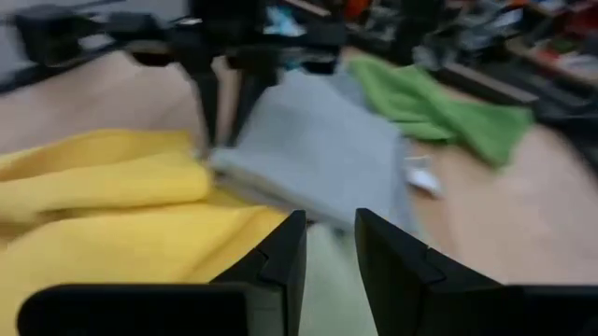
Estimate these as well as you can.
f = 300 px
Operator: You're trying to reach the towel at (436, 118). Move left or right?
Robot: right
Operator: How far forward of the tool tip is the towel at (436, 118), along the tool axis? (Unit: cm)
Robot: 33.3 centimetres
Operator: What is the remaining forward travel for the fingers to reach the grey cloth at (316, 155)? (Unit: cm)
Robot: 15.7 centimetres
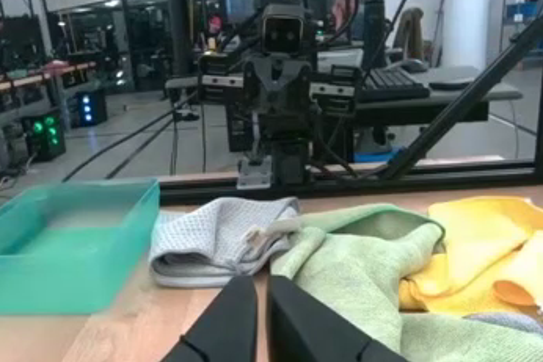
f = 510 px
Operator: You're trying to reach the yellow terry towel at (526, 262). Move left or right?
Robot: right
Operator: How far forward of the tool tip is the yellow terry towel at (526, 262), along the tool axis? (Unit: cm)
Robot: 29.4 centimetres
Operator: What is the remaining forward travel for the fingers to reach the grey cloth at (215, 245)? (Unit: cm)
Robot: 41.4 centimetres
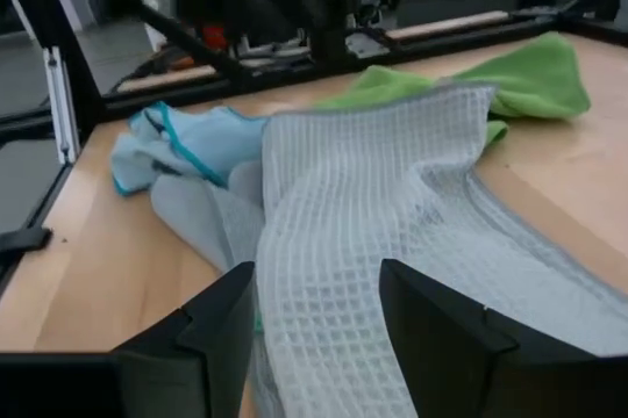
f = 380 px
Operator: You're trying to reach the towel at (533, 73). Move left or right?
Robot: right
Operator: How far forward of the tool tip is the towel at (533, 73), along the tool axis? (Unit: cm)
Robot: 29.5 centimetres
